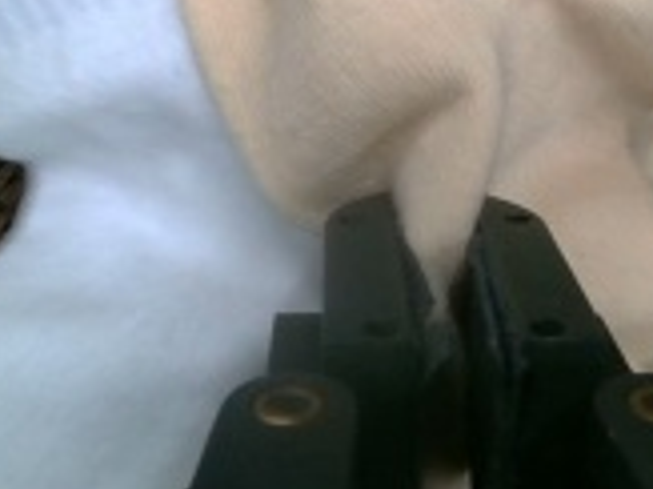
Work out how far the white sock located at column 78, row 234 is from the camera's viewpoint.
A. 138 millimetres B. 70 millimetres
A
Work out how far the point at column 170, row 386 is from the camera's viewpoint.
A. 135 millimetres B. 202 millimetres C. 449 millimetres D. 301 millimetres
A
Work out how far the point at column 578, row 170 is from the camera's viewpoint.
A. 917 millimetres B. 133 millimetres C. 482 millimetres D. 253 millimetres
B
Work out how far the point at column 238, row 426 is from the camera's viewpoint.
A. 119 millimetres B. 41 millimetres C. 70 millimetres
C
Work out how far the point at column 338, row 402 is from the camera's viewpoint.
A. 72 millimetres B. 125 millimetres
A
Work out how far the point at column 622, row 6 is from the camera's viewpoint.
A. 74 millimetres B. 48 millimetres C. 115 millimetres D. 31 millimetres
C
